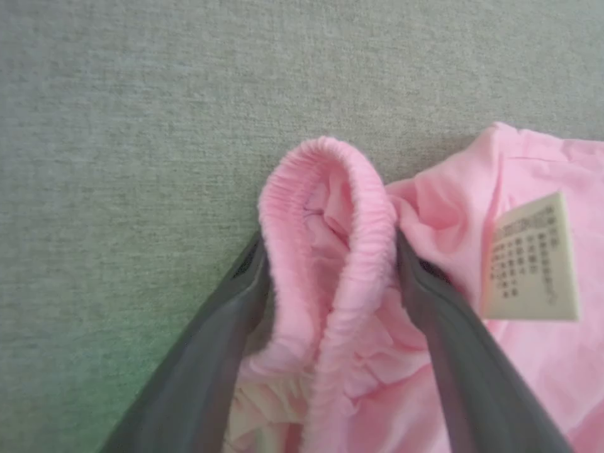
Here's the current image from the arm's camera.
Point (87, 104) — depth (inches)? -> around 3.8 in
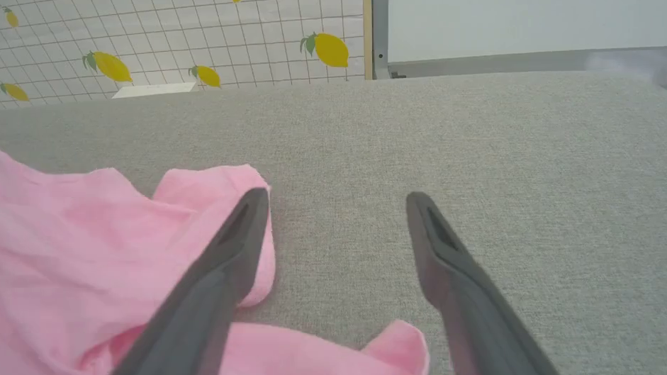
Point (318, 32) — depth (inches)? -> around 32.3 in
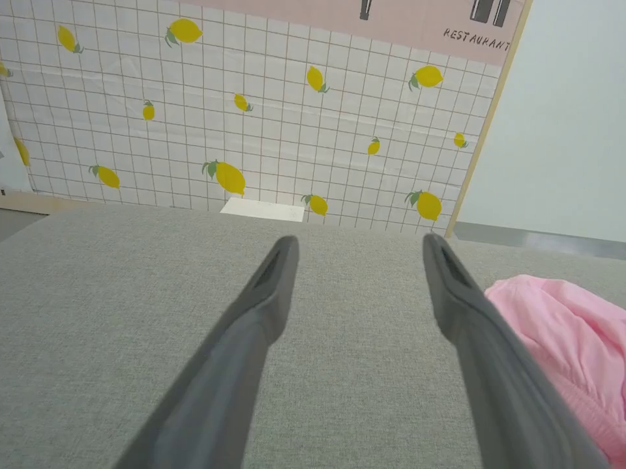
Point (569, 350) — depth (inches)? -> around 7.9 in
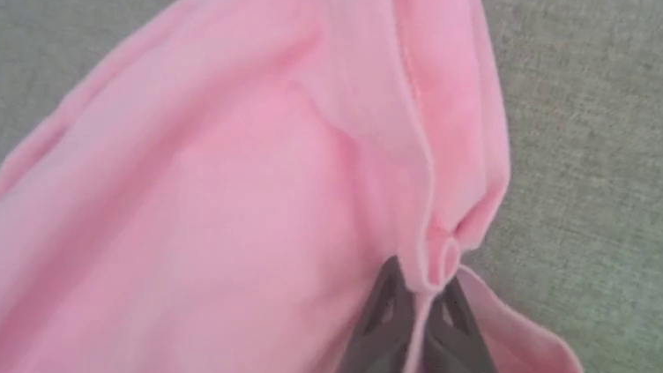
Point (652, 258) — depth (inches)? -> around 3.2 in
